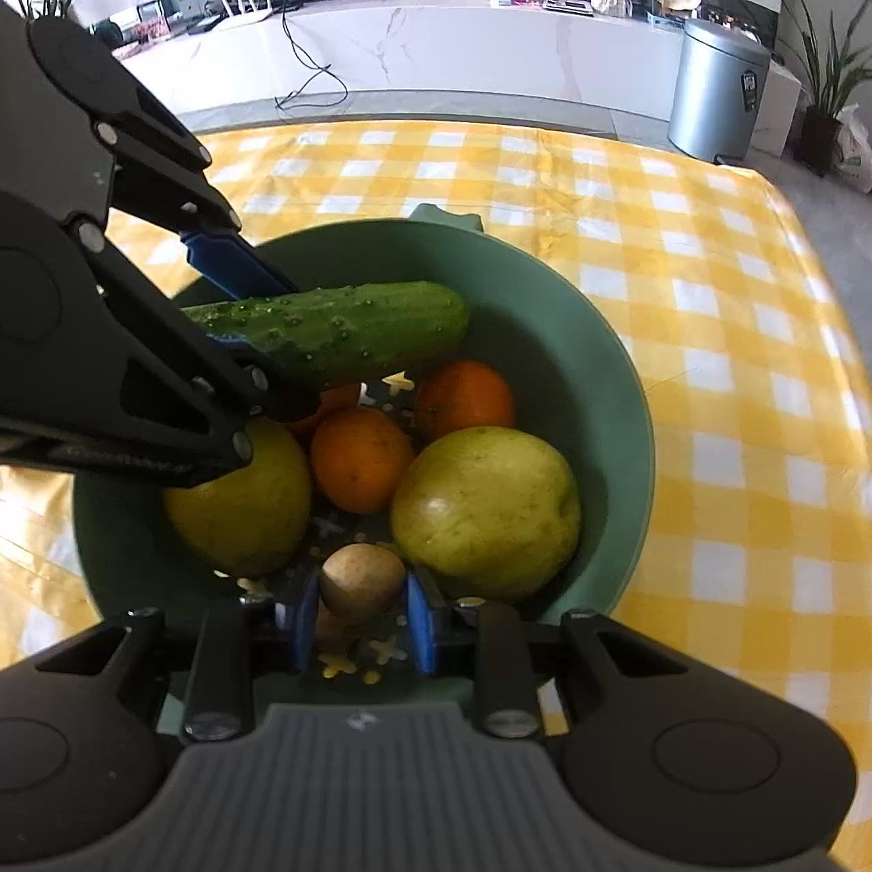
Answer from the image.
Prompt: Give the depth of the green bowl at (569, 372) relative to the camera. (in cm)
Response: roughly 18.0 cm

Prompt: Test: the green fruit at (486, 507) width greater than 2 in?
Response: yes

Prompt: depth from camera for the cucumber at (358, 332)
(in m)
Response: roughly 0.171 m

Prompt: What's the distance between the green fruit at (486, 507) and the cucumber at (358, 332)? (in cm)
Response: roughly 7.3 cm

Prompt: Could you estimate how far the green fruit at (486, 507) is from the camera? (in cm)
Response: roughly 15.4 cm

